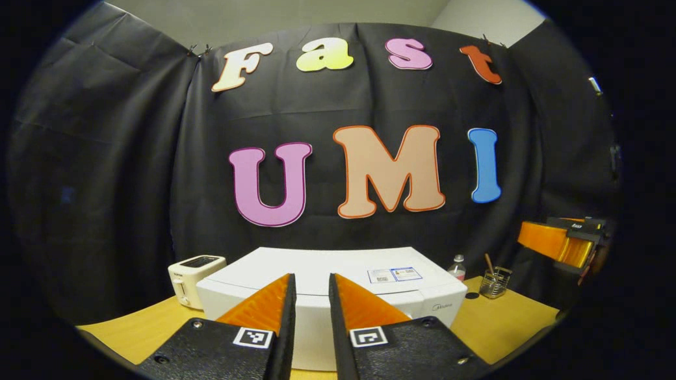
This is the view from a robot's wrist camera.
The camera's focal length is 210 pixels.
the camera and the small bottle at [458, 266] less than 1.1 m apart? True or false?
True
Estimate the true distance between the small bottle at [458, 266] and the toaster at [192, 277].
0.747 m
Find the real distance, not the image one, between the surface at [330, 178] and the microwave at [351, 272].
0.333 m
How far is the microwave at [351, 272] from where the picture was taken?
0.333 m
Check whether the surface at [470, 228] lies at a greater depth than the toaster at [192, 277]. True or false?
True
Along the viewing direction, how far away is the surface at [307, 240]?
0.606 m
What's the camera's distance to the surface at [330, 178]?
0.598 m
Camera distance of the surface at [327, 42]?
0.668 m
